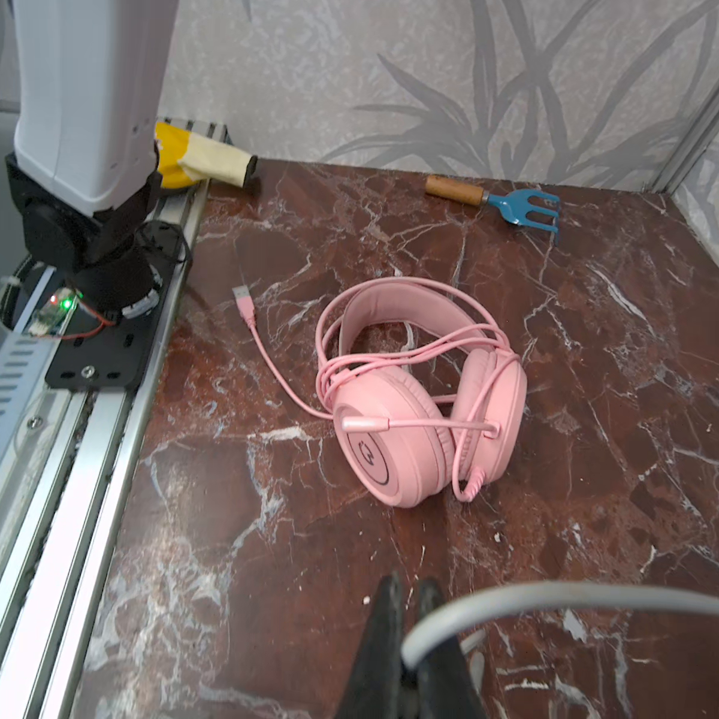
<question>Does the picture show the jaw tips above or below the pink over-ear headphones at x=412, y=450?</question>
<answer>below</answer>
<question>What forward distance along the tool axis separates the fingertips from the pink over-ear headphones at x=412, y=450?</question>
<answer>roughly 15.1 cm</answer>
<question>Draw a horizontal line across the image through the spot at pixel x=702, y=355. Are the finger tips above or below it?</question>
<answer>below</answer>
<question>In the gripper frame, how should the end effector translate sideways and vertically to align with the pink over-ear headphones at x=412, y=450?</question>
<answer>0.9 cm to the right / 8.1 cm down</answer>
